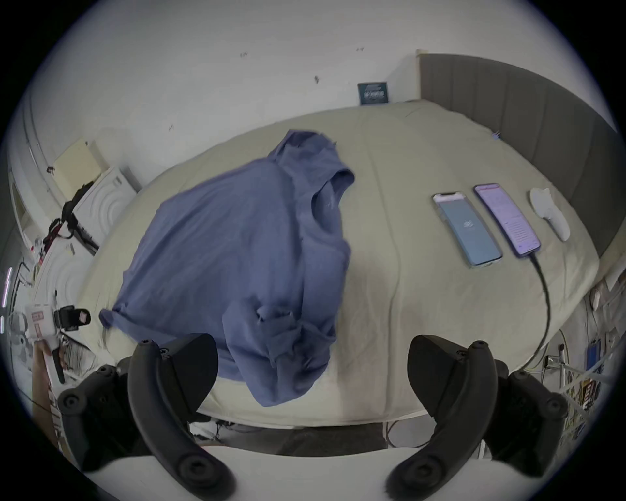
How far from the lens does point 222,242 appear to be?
1.052 feet

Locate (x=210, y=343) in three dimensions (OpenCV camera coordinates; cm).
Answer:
(-6.4, 5.7, 9.4)

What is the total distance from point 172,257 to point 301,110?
1.013m

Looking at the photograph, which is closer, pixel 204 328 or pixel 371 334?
pixel 371 334

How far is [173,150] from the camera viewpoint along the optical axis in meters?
0.924

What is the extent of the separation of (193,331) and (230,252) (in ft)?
0.483

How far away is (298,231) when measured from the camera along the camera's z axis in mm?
288

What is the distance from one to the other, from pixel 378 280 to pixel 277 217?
197mm

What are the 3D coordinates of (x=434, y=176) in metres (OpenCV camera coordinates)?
(0.245, -0.149, 0.304)

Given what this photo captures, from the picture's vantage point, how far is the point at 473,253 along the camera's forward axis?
0.661ft

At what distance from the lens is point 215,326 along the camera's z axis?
0.226 metres

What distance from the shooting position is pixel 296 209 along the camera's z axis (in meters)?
0.315

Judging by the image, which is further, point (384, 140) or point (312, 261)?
point (384, 140)

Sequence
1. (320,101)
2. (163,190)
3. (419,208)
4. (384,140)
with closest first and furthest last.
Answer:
(419,208) < (384,140) < (163,190) < (320,101)

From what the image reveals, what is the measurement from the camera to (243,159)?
0.552 metres

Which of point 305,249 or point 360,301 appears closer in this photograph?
point 360,301

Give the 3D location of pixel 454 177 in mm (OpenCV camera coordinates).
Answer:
(292, -151, 291)

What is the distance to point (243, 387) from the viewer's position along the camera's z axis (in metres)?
0.175

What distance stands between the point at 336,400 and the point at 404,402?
0.072 meters

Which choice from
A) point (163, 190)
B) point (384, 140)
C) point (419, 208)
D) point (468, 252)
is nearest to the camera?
point (468, 252)

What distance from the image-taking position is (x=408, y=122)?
0.479 meters

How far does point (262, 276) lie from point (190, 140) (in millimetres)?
1237

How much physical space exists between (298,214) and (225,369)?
0.848 feet
